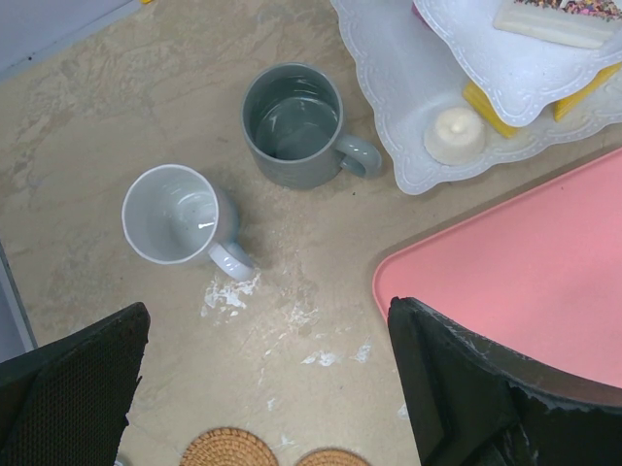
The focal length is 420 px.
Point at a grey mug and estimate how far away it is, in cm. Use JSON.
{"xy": [300, 143], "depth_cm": 43.6}
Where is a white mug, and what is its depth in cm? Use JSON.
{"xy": [180, 218], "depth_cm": 44.3}
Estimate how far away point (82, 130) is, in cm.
47.2
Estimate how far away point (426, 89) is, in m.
0.426
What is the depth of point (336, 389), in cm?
41.6
